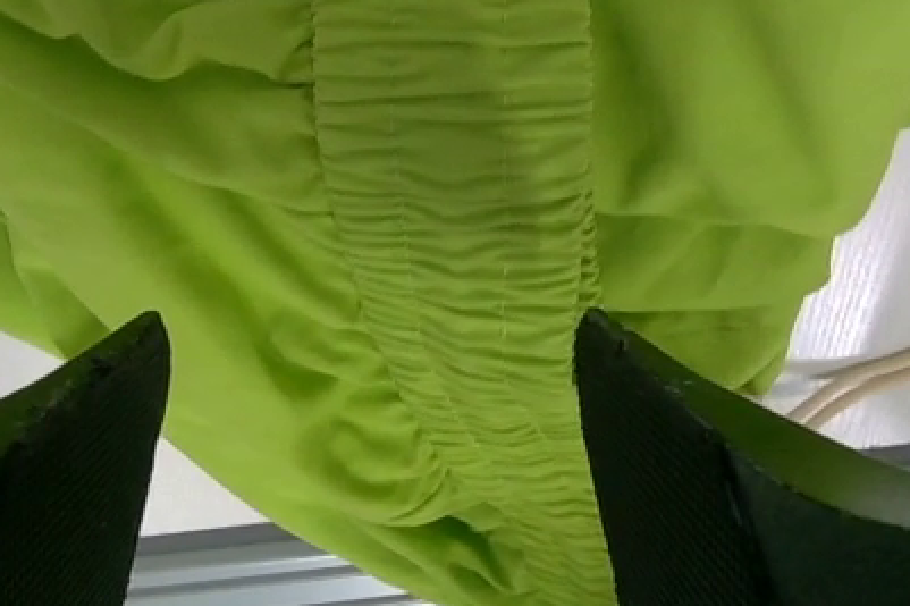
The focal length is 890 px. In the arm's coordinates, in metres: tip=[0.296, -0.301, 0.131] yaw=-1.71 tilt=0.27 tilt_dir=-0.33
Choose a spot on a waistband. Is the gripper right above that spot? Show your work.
Waistband: pixel (464, 191)
Spot straight below the gripper: (363, 237)
Gap right in the image ≈ 0.019 m
Gap up in the image ≈ 0.011 m
Image right, in the arm's axes = (cos(yaw), sin(yaw)) = (cos(-1.71), sin(-1.71)) = (-0.139, -0.990)
Image up, in the arm's axes = (-sin(yaw), cos(yaw)) = (0.990, -0.139)
Move = gap right × image right + gap up × image up = 0.019 × (-0.139, -0.990) + 0.011 × (0.990, -0.139) = (0.008, -0.020) m
New position = tip + move = (0.296, -0.301) + (0.008, -0.020) = (0.304, -0.321) m
Distance to move = √(0.008² + (-0.020)²) = 0.022 m
Lined up (within 0.02 m)? 0.022 ≥ 0.02, so no
